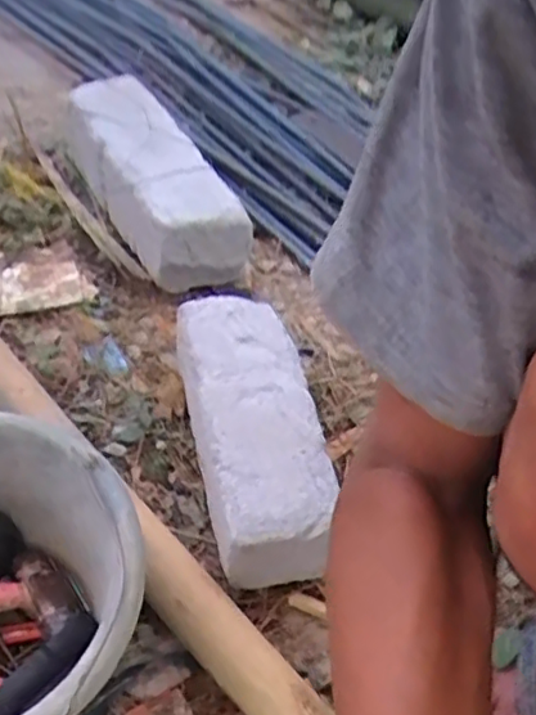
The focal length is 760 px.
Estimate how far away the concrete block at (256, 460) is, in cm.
69.7
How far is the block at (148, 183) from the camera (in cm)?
87.3
